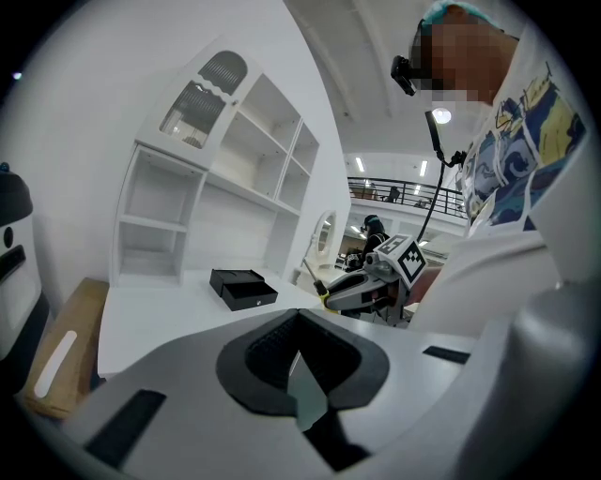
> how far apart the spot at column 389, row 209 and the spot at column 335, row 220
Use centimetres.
256.2
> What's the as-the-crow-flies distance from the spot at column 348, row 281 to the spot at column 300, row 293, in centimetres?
70.5
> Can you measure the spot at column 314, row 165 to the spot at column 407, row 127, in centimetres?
357.2
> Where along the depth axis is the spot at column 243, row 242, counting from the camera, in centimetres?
97.7
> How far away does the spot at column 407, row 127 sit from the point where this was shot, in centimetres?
239.7
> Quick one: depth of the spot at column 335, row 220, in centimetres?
206.3
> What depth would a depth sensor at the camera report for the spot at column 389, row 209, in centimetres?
356.9
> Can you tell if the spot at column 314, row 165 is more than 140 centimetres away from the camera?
No.
